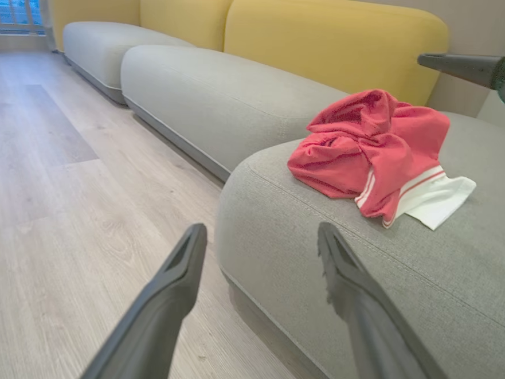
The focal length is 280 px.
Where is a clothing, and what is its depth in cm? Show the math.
Location: (369, 144)
Opposite edges: (315, 117), (466, 199)
Size in the image = sqrt((466 - 315)^2 + (199 - 117)^2) = 172 px
Actual size: about 25.4 cm
Depth = focal length * actual size / size in the image = 280 * 25.4 / 172 = 41.3 cm
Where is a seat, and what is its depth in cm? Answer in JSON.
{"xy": [477, 275], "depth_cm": 30.5}
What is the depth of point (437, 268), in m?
0.315
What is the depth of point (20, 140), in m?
1.098
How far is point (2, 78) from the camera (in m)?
1.714
